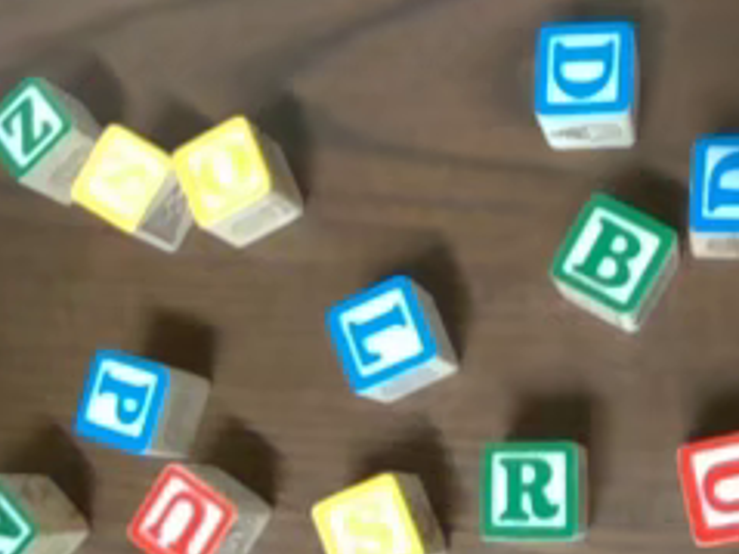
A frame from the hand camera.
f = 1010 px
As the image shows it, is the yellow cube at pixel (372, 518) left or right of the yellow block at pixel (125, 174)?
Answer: Right
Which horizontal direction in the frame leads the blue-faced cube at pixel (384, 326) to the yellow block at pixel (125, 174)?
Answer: Left
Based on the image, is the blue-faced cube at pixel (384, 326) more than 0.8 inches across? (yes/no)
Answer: Yes
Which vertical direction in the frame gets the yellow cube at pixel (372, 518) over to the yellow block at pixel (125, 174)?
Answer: Up
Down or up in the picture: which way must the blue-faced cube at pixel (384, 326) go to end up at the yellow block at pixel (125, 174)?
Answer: Up
